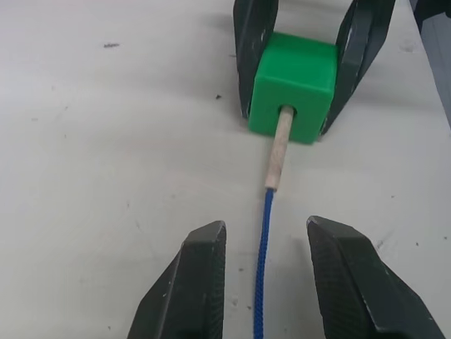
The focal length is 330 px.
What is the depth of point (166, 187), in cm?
12.0
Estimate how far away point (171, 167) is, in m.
0.125
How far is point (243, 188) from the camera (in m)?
0.122
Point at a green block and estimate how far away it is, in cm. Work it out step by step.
Position in the image: (296, 74)
Edge pixels: (254, 79), (332, 97)
Size in the image = sqrt((332 - 254)^2 + (97 - 79)^2) = 80 px
Real size: about 2.8 cm
Distance = focal length * real size / size in the image = 330 * 2.8 / 80 = 11.5 cm
